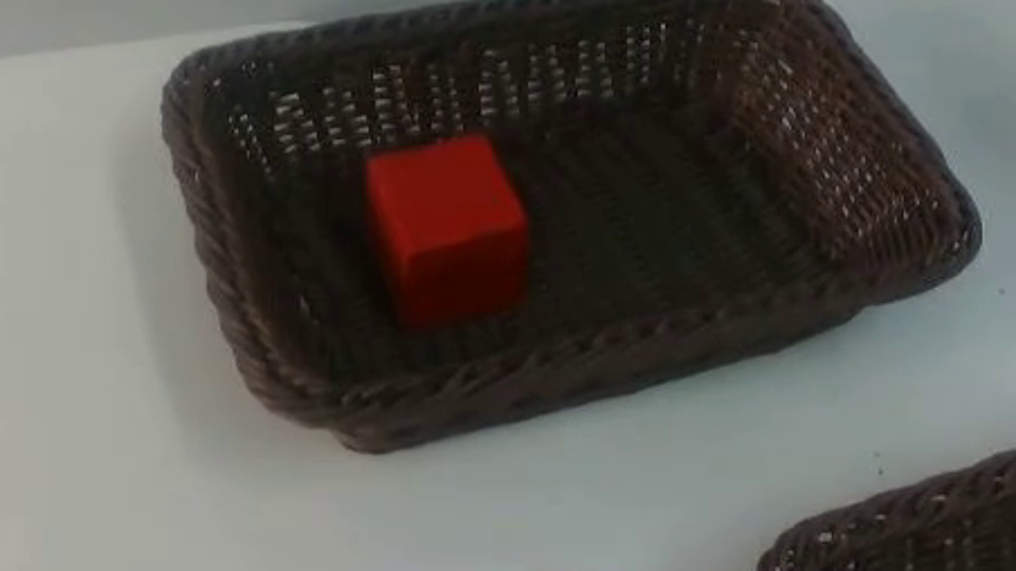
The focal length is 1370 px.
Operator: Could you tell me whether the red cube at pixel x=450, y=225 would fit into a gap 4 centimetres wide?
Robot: No
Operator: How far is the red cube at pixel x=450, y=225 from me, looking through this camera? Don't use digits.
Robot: Fifty-one centimetres
